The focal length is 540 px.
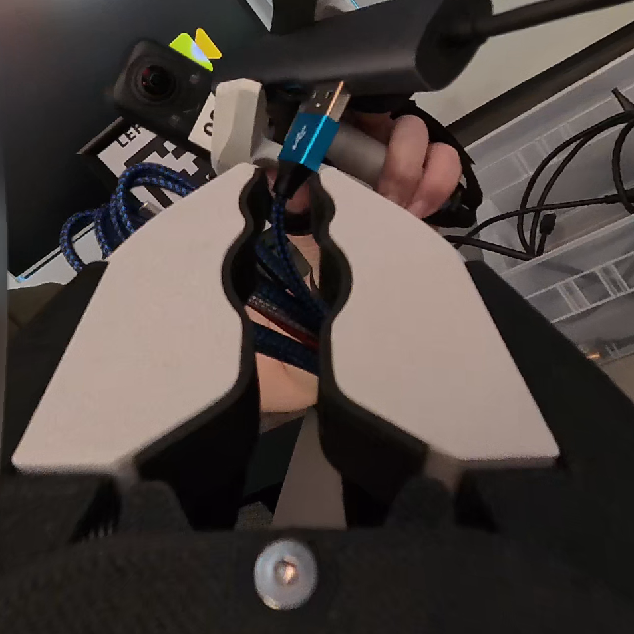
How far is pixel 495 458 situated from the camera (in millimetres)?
71

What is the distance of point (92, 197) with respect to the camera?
1.835 meters

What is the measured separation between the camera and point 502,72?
256.0 centimetres

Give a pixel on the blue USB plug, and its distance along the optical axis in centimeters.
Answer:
(310, 135), 13.5 centimeters

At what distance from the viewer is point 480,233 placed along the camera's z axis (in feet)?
1.547

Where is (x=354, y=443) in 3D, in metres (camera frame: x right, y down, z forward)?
(0.005, 0.015, 0.077)

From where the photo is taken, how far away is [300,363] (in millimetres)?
155

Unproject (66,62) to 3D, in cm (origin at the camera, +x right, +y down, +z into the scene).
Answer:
(-78.6, -80.3, 150.1)

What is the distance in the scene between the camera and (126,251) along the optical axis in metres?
0.096

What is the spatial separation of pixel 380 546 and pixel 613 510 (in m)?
0.027

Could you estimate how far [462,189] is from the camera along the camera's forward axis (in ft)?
0.806

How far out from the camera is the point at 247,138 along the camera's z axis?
16.0 centimetres
